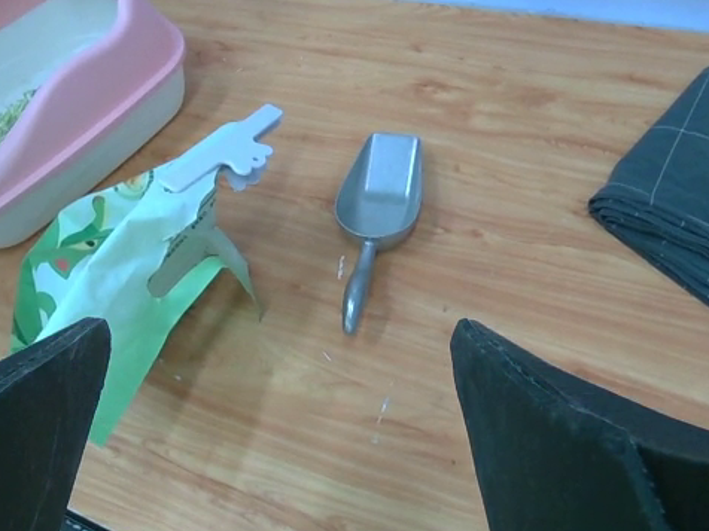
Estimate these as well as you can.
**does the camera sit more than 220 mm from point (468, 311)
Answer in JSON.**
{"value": true}

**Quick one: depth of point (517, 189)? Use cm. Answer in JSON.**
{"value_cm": 60}

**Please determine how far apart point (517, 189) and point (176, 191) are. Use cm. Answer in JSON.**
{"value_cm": 35}

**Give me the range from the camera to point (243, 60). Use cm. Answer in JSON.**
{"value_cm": 75}

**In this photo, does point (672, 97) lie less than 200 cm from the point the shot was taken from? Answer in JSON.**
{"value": true}

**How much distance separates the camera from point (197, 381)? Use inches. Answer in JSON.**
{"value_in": 21}

